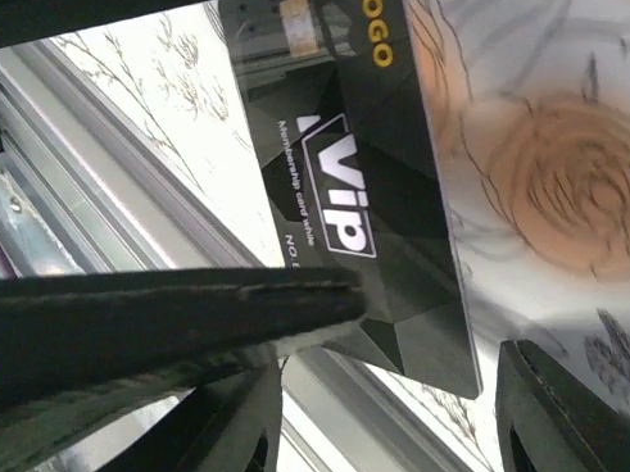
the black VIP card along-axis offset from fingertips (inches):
1.3
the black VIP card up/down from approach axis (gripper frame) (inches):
up: 2.0
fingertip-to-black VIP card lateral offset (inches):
left: 0.6
